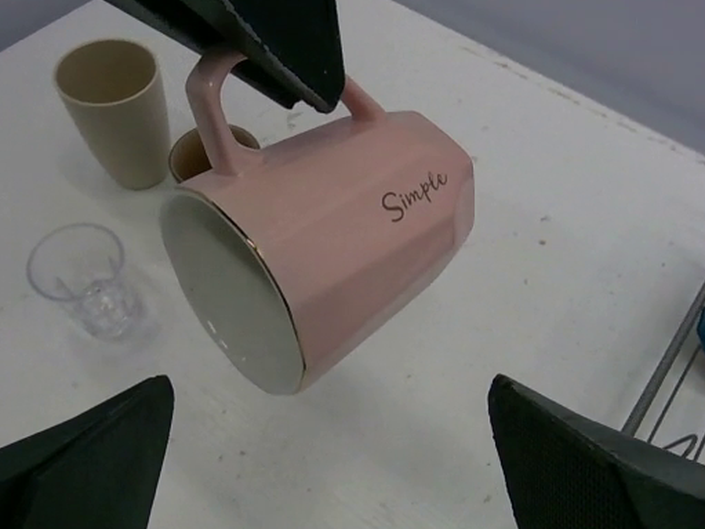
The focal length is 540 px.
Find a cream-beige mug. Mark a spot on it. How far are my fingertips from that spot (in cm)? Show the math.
Where the fingertips would meet: at (326, 379), depth ≈ 14.9 cm
Cream-beige mug: at (109, 84), depth ≈ 44.7 cm
Forward = object depth − fingertip depth = 44.7 − 14.9 = 29.8 cm
Right of the fingertips ≈ -18.3 cm
Down from the fingertips ≈ -20.8 cm
Straight-line distance = √(forward² + right² + down²) = √(29.8² + (-18.3)² + (-20.8)²) = 40.7 cm
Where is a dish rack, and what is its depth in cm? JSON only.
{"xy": [686, 387], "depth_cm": 41.4}
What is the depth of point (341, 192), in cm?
17.4
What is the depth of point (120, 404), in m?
0.125
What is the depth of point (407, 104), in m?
0.556
